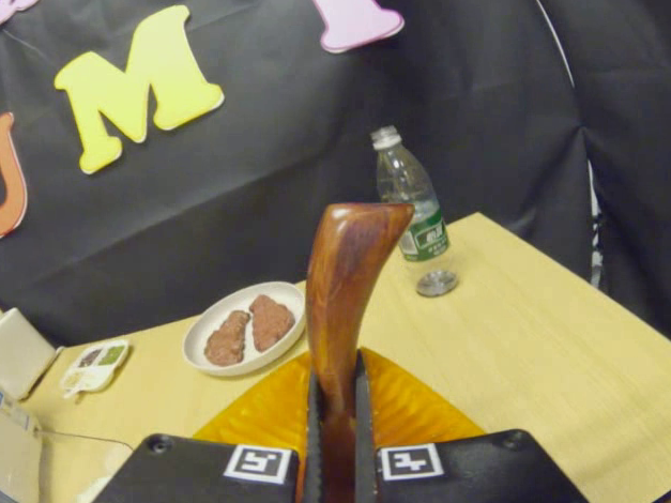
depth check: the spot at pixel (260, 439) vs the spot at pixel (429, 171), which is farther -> Comparing the spot at pixel (429, 171) and the spot at pixel (260, 439), the more distant object is the spot at pixel (429, 171).
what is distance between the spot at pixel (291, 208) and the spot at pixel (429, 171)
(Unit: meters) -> The distance separating the spot at pixel (291, 208) and the spot at pixel (429, 171) is roughly 0.293 m.
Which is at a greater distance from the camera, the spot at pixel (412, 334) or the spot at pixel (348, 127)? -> Of the two, the spot at pixel (412, 334) and the spot at pixel (348, 127), the farther is the spot at pixel (348, 127).
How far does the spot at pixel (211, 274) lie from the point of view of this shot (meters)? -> In camera coordinates, the spot at pixel (211, 274) has a depth of 0.684 m.
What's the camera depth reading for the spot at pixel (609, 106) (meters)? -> The spot at pixel (609, 106) appears at a camera distance of 0.496 m.
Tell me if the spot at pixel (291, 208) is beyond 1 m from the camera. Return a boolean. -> false
